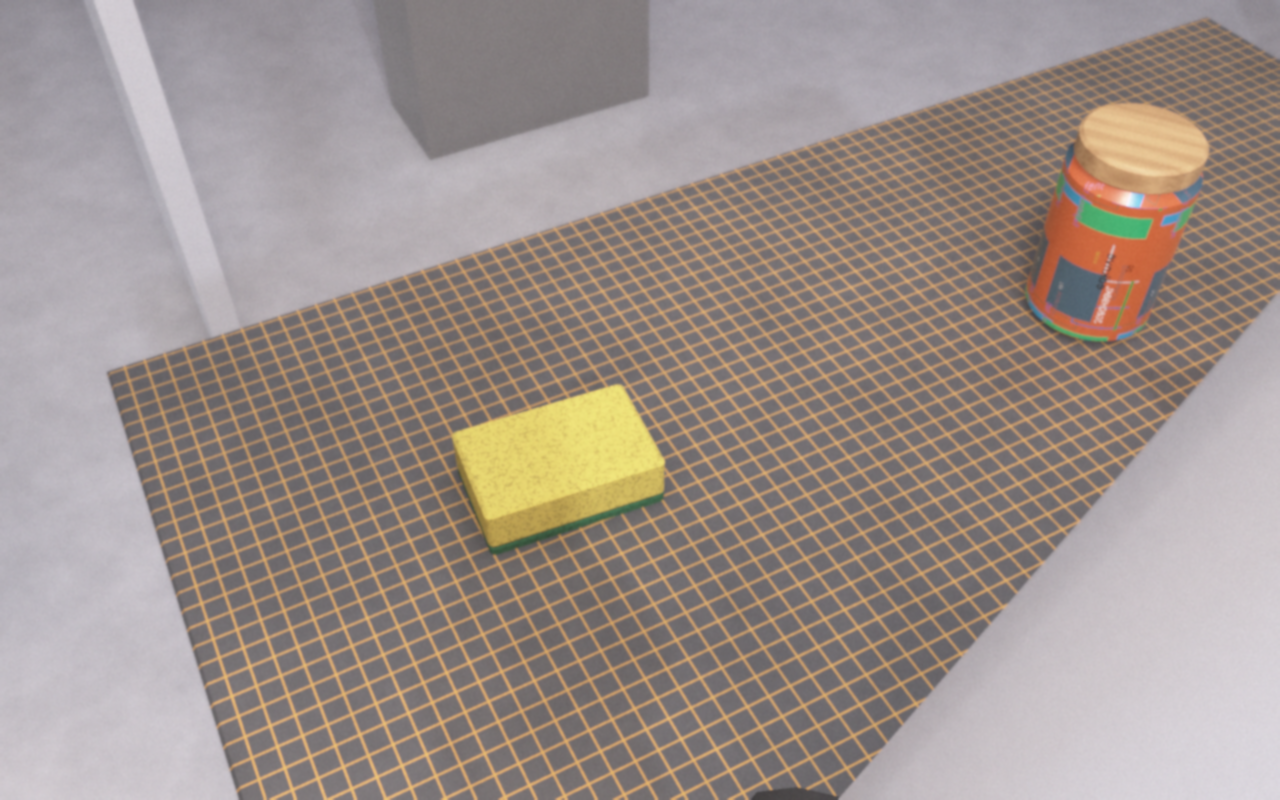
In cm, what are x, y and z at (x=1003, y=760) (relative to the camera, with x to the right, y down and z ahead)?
(4.5, 4.4, 14.8)

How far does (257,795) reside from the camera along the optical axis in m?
0.508

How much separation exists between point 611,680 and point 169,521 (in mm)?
241

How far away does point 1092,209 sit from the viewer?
0.634 meters

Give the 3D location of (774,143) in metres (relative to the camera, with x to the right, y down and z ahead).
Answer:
(0.229, -0.438, 2.064)

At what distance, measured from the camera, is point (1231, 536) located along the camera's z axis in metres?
0.110

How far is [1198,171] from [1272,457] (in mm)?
574

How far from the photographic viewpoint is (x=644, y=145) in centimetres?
206.1

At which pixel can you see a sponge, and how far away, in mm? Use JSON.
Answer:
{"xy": [558, 468], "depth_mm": 590}

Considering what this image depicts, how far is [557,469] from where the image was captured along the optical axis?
1.935 ft

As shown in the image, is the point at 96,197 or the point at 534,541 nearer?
the point at 534,541

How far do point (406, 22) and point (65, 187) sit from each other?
2.103ft

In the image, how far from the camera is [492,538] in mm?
582

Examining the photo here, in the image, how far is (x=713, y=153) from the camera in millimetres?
2045

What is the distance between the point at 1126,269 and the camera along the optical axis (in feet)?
2.130

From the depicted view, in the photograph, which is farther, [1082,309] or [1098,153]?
[1082,309]

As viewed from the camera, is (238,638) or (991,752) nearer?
(991,752)

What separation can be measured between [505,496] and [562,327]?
15.6 cm
